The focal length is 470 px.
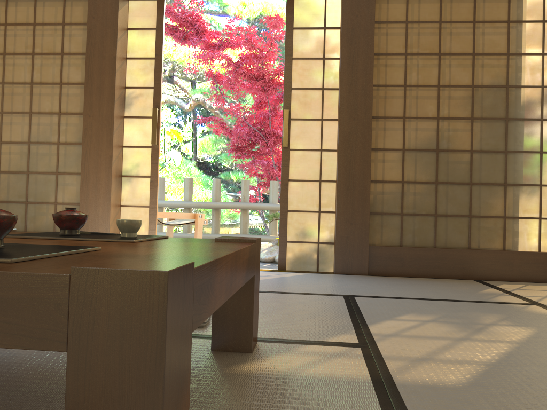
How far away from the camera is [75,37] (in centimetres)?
395

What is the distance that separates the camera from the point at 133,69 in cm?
400

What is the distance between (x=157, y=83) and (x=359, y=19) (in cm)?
171

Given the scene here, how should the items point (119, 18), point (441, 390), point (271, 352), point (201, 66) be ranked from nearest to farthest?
point (441, 390) → point (271, 352) → point (119, 18) → point (201, 66)

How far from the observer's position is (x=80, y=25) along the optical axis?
394 cm

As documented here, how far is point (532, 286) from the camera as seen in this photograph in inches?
127

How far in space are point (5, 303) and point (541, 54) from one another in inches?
158

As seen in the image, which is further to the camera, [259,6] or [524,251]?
[259,6]

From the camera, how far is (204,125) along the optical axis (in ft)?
32.8

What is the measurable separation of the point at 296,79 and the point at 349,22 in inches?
23.4

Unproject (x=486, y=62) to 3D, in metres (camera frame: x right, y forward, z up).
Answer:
(1.64, 3.64, 1.10)

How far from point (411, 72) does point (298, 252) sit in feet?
5.47

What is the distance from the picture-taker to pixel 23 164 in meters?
3.96

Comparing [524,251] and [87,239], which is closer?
[87,239]

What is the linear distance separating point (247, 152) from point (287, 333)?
17.7 feet

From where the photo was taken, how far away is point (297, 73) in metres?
3.88

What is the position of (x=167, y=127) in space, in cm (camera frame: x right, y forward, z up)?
(-219, 984, 160)

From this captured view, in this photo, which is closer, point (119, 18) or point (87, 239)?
point (87, 239)

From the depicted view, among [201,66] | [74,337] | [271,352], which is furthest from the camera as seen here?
[201,66]

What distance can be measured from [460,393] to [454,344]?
1.64 ft

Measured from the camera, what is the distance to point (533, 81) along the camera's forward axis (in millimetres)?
3601

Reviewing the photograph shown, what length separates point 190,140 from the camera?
9937 mm

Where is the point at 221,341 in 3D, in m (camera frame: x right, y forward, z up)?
(-0.16, 1.47, -0.42)
